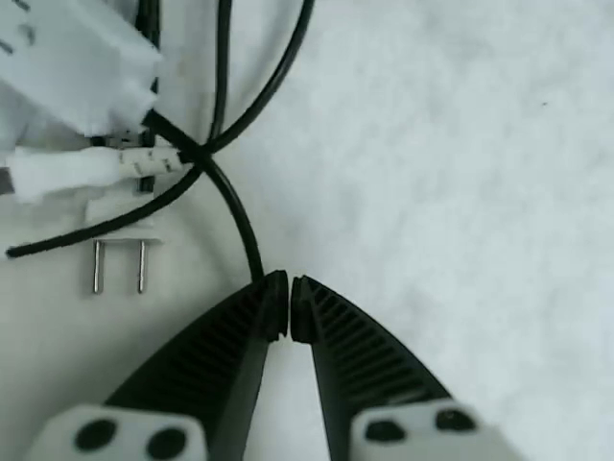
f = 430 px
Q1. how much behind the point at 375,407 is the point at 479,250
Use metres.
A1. 0.060

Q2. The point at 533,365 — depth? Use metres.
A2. 0.136

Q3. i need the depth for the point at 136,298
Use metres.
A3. 0.136

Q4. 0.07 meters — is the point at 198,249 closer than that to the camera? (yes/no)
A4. No

